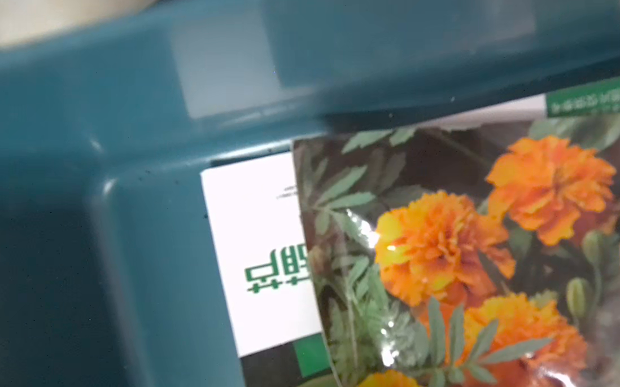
The Euclidean distance from the spot at <532, 162> to the marigold seed bag at <592, 314> measures thirty-five millimetres.
In this image, the depth of the spot at <117, 161> is roughly one hundred six millimetres.
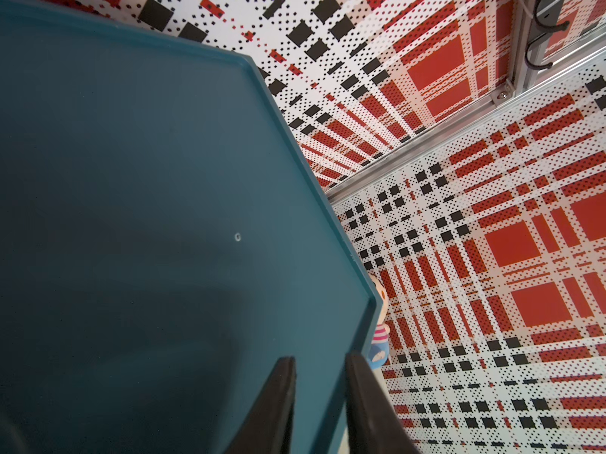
The Euclidean distance from the spot at <104, 169> to the cabinet at <109, 196> measures ten millimetres.
In this image, the depth of the cabinet at <109, 196> is roughly ninety-four millimetres.
